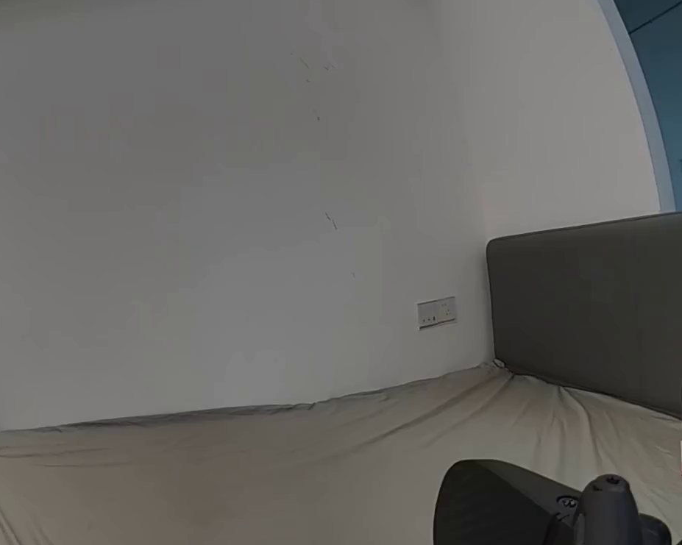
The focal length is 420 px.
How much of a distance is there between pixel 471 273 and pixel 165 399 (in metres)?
1.30

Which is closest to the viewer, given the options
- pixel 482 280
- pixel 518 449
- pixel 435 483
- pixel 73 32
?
pixel 435 483

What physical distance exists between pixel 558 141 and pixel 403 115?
2.072 ft

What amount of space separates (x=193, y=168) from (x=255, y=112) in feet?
1.04

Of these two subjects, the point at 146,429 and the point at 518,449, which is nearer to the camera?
the point at 518,449

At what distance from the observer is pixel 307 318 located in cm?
150.7

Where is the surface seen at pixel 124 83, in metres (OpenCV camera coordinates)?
(-0.762, -0.718, 1.297)

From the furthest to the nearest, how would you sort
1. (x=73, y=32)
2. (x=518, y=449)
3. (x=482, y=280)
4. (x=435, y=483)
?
(x=482, y=280)
(x=73, y=32)
(x=518, y=449)
(x=435, y=483)

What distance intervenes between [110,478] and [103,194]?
0.95 m

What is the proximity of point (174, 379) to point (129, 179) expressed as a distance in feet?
2.42

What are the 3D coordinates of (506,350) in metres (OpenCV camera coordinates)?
(0.680, 0.305, 1.632)

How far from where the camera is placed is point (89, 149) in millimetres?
1255

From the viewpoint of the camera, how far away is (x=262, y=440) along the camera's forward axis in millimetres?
1174

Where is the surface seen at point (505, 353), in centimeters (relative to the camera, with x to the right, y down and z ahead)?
(68.2, 31.9, 164.8)

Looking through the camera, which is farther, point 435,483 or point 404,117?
point 404,117

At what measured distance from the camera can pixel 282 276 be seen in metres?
1.48

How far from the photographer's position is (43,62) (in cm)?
118.6

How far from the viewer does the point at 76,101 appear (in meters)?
1.24

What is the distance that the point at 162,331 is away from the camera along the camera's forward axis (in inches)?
52.73

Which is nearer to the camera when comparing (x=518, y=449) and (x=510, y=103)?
(x=518, y=449)

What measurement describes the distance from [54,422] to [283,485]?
3.097 feet

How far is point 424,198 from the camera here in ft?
5.48

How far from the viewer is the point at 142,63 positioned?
1.32m
